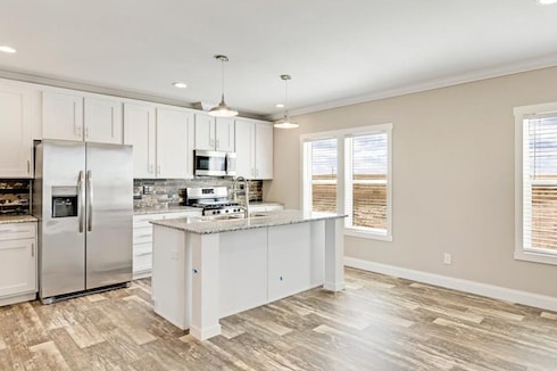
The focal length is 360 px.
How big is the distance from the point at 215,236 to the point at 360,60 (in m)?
2.30

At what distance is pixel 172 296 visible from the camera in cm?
341

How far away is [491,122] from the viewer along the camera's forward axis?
3.86m

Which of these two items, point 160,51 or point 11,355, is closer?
point 11,355

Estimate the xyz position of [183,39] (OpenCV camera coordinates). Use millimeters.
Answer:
(-816, -1270, 3190)

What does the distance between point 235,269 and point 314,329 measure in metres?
0.94

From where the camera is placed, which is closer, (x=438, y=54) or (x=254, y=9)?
(x=254, y=9)

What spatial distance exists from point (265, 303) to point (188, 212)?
6.65 feet

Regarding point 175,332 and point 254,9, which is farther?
point 175,332

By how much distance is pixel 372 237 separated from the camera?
5.08 metres

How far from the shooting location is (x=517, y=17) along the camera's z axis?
104 inches

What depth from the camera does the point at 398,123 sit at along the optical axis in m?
4.76

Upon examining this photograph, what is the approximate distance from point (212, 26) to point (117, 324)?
108 inches

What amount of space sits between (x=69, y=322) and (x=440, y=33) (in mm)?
4193

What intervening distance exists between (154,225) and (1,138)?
2043 millimetres

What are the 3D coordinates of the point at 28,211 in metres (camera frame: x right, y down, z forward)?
(-2.99, 0.31, 4.56)

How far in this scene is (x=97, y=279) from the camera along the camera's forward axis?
4.33 meters

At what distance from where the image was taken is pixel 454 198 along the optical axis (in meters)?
4.21

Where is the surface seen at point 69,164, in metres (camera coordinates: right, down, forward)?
(-2.28, -0.23, 4.13)

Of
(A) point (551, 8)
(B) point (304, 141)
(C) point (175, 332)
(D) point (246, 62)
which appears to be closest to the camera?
(A) point (551, 8)

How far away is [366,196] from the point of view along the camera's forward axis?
5.20 m

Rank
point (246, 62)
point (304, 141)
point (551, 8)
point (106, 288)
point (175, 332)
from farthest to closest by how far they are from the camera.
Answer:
point (304, 141) → point (106, 288) → point (246, 62) → point (175, 332) → point (551, 8)

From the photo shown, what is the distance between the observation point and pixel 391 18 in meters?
2.73
